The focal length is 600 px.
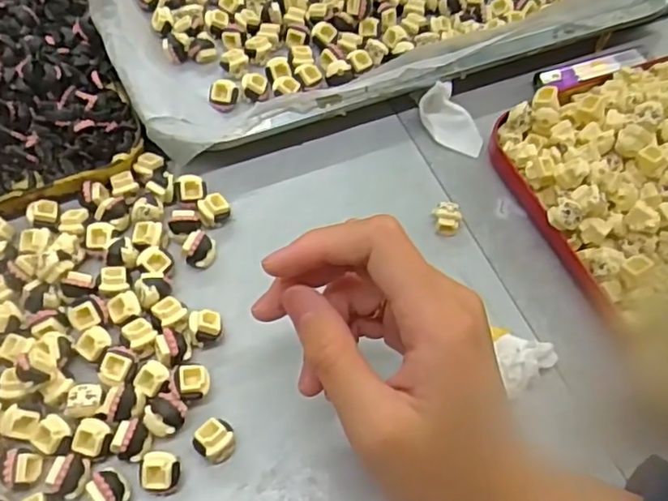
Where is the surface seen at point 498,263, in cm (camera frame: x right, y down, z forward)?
(8.5, 0.7, 31.2)

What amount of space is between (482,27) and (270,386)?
0.255m

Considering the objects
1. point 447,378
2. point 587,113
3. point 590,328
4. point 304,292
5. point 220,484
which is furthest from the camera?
point 587,113

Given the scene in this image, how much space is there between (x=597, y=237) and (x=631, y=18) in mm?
174

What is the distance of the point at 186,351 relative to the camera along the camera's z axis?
0.273 m

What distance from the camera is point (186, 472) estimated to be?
25.5cm

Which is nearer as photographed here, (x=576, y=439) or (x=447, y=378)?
(x=447, y=378)

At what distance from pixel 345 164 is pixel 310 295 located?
0.450ft

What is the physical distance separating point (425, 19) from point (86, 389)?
291 millimetres

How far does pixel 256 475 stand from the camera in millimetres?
255

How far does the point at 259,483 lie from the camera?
25.4cm

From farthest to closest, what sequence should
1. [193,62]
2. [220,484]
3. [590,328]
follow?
[193,62], [590,328], [220,484]

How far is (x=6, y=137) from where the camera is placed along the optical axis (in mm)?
323

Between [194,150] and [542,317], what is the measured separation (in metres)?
0.194

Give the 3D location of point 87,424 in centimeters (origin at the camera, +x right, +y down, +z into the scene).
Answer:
(-10.2, 7.2, 25.1)

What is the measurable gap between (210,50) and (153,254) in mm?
142

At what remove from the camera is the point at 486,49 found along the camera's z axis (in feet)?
1.182

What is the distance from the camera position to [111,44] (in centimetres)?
33.5

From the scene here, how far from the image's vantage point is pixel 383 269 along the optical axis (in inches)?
7.93

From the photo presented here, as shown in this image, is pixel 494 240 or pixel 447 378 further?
pixel 494 240

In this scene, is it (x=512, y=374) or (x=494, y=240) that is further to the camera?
(x=494, y=240)

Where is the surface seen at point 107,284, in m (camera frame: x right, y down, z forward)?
(-0.106, 0.016, 0.284)

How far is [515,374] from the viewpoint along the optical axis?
0.267m
